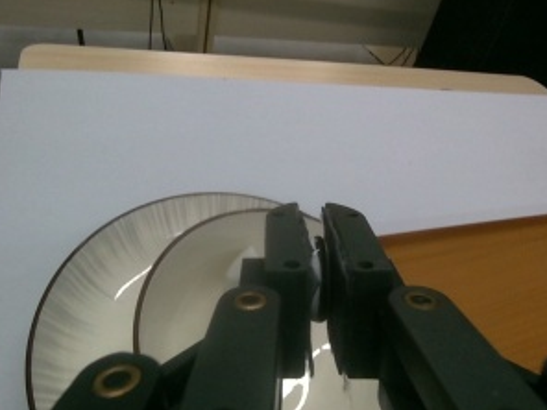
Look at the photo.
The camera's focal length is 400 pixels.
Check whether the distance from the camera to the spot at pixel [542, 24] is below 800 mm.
nope
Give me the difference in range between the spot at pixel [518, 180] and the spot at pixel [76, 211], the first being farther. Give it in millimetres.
153 mm
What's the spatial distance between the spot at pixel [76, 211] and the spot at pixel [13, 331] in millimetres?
87 mm
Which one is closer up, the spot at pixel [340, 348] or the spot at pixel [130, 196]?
the spot at pixel [340, 348]
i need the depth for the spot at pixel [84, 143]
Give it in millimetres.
308 mm
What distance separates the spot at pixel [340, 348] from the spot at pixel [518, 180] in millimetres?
411 mm
